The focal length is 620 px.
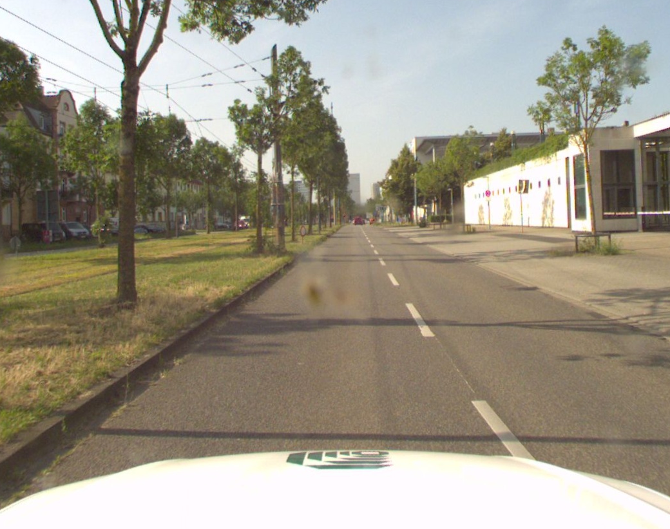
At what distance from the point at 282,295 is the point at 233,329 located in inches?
148

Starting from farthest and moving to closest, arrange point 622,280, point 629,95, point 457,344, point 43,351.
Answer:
point 629,95 > point 622,280 > point 457,344 > point 43,351

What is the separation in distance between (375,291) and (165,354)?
626 centimetres

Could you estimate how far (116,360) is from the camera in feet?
19.7

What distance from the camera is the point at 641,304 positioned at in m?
10.2

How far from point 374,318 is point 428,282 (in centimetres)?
514

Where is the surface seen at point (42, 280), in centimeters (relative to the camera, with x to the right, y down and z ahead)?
(-696, 35, 1490)

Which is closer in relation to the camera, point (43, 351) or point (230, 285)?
point (43, 351)

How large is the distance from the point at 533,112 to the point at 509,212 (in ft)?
125

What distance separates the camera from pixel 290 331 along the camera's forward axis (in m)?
8.35

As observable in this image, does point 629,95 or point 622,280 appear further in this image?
point 629,95

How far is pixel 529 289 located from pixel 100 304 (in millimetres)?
8251

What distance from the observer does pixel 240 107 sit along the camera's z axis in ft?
70.4

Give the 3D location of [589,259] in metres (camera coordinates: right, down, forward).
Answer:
(7.36, -0.21, 18.18)

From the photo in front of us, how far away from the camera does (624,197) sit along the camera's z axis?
32.6 m

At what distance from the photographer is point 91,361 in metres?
6.00

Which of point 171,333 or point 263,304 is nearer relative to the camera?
point 171,333

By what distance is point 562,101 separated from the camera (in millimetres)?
22620

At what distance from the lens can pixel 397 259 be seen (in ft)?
71.2

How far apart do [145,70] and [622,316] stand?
7.91 meters

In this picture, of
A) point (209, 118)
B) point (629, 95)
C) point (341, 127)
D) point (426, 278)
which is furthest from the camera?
point (341, 127)

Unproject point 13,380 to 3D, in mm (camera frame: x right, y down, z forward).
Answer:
(-2681, 945, 5286)

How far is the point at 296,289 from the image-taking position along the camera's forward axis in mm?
12997
